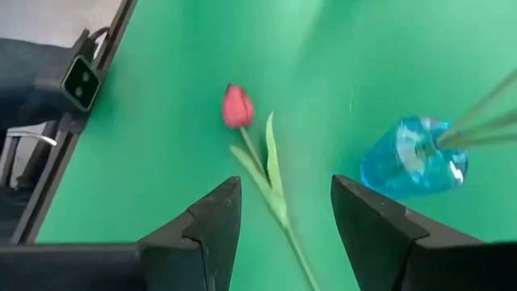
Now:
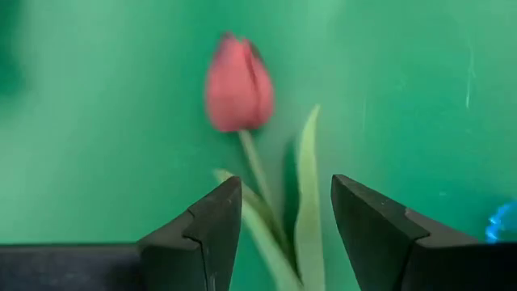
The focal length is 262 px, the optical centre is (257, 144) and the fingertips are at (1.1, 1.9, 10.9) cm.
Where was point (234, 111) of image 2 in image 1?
[236, 118]
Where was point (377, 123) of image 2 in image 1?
[307, 118]
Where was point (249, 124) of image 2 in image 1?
[243, 123]
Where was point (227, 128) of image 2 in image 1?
[233, 126]
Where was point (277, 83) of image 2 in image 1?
[256, 104]
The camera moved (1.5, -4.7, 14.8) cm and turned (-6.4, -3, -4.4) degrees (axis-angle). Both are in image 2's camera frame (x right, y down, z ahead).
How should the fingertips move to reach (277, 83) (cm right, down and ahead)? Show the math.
Same point in image 1: (256, 104)
Lens distortion: small, but the point shifts too little to triangulate reliably
Estimated depth ≈ 15.9 cm
Right of the camera = (x − centre x) × depth / focal length = (277 − 257) × 15.9 / 262 = 1.2 cm
Down from the camera = (y − centre y) × depth / focal length = (83 − 144) × 15.9 / 262 = -3.7 cm
Offset = (right, down, depth) − fingertips = (1.2, -3.7, 15.9) − (1.1, 1.9, 10.9) = (0.1, -5.6, 5.0) cm
Would closing now pinch that exact spot? no
